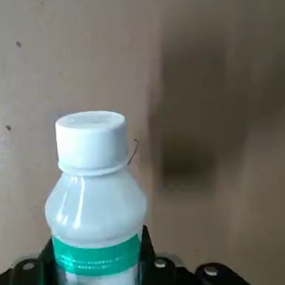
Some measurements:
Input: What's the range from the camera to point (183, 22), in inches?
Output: 6.1 in
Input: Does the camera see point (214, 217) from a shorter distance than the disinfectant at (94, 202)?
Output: no
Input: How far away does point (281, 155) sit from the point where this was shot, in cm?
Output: 18.9 cm
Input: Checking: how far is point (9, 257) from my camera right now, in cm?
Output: 23.5 cm
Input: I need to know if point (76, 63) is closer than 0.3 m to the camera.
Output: yes
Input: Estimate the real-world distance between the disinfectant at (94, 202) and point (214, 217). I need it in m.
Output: 0.130 m
